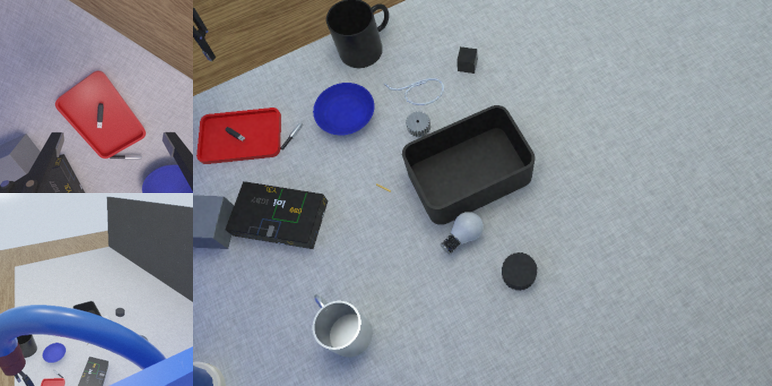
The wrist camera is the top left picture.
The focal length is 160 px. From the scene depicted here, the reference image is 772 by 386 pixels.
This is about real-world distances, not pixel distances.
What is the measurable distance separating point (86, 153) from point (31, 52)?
212 millimetres

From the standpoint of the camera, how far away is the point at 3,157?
265 millimetres

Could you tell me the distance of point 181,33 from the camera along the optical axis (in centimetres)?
88.7

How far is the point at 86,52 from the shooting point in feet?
0.845

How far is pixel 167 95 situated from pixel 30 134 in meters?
0.263

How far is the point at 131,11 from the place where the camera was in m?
0.865

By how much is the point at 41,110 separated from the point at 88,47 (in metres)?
0.141

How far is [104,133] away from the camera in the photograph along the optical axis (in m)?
0.305

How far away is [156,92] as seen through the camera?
27.4 centimetres

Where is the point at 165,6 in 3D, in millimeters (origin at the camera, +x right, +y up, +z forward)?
(364, 474, 846)

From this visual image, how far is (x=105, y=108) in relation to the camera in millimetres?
287

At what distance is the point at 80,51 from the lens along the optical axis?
0.846 feet

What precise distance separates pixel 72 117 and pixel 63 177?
0.379 feet

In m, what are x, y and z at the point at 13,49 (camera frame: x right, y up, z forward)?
(-0.131, 0.074, 0.262)

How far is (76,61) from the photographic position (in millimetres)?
263

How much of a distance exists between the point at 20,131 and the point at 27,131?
0.049ft

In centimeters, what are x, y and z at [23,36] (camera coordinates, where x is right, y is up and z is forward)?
(-11.1, 9.2, 25.4)

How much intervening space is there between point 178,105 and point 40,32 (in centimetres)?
25.6
